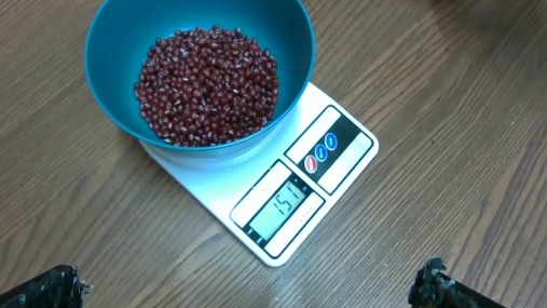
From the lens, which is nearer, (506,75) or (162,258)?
(162,258)

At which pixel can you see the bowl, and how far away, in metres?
(115, 31), 0.272 metres

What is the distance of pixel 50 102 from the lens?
1.126ft

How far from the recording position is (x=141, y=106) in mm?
291

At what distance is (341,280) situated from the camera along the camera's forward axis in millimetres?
298

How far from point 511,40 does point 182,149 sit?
378 millimetres

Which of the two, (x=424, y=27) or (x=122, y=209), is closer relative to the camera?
(x=122, y=209)

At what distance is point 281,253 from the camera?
11.34 inches

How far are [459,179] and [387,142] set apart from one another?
7.3 centimetres

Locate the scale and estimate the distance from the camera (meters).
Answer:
(330, 144), 0.321 meters

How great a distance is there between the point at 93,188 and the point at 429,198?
311mm

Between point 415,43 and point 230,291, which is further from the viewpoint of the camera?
point 415,43

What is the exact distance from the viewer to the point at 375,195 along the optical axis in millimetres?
326

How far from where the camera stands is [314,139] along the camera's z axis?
0.320 meters

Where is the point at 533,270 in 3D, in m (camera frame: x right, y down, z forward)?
(0.224, 0.101, 0.310)

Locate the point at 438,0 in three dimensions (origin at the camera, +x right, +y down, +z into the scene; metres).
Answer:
(0.186, -0.174, 0.409)

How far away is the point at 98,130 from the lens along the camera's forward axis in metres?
0.336

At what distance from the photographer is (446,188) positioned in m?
0.332

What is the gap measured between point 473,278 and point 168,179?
281 millimetres
